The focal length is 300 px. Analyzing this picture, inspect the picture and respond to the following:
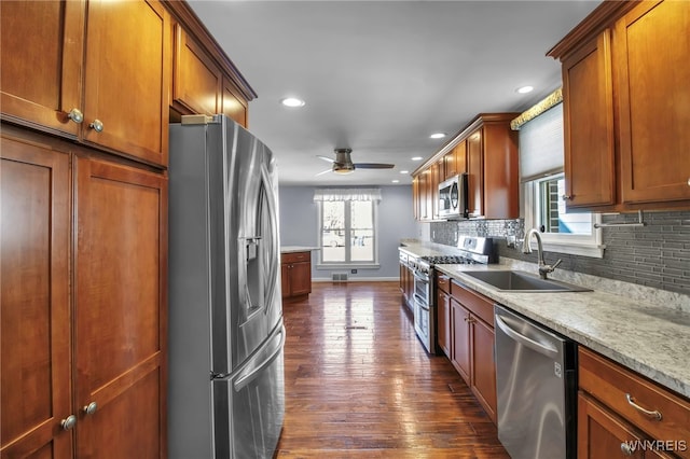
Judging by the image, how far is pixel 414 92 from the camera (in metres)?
2.38

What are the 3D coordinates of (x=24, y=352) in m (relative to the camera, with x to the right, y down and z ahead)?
(-0.74, 0.29, 0.70)

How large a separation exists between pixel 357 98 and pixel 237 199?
1.64 m

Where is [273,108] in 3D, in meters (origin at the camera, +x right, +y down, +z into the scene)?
(-0.64, -1.08, 2.70)

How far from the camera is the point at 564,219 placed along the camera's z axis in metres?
2.34

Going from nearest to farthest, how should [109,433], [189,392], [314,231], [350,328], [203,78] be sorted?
[109,433], [189,392], [203,78], [350,328], [314,231]

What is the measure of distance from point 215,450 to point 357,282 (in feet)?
20.4

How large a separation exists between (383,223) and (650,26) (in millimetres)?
6507

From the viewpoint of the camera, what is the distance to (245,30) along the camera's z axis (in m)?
1.64

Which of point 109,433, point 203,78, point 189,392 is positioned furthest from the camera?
point 203,78

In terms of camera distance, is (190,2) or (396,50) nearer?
(190,2)

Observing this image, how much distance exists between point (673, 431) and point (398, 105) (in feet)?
8.15

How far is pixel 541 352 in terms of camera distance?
1343 mm

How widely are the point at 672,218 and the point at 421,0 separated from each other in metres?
1.60

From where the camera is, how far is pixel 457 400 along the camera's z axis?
231 cm

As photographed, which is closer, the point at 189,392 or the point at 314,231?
the point at 189,392

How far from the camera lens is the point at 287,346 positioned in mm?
3445

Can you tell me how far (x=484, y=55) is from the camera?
188 centimetres

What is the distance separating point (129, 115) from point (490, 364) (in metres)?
2.27

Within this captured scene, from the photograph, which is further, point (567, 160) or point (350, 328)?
point (350, 328)

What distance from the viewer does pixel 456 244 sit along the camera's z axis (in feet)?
15.1

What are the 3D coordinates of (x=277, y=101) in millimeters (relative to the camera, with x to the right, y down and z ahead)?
(-569, -1079, 2562)

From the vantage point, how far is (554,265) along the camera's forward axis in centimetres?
211
